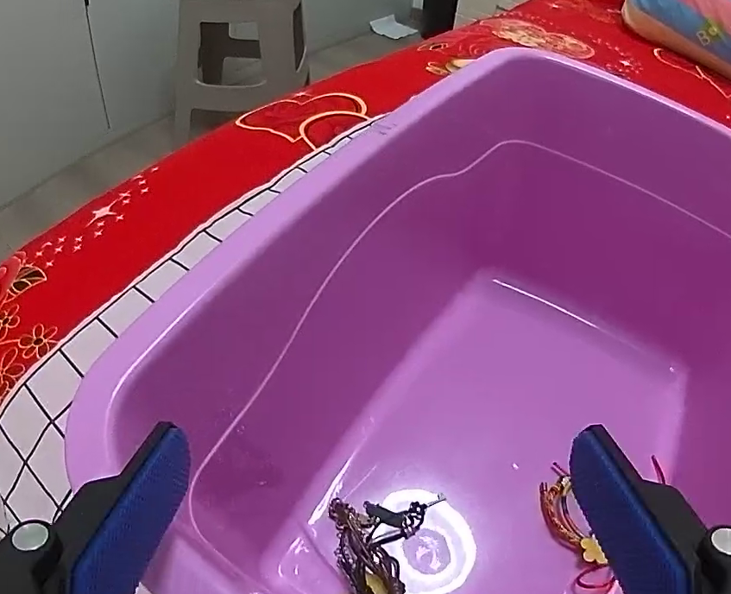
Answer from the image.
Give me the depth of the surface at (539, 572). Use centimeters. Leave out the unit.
26.7

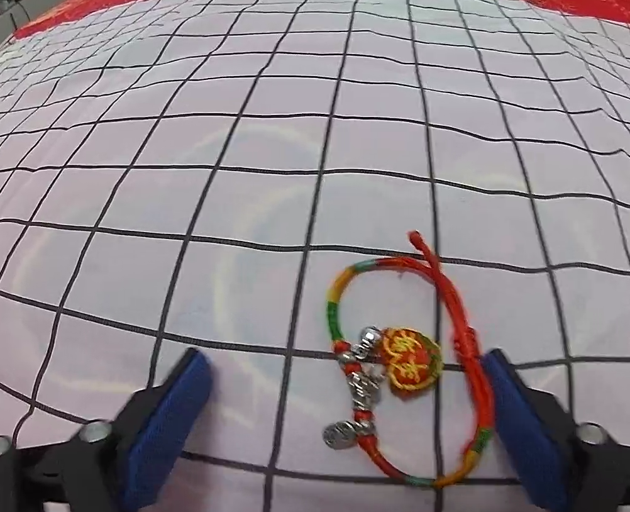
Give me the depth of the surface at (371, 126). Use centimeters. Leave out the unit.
17.6

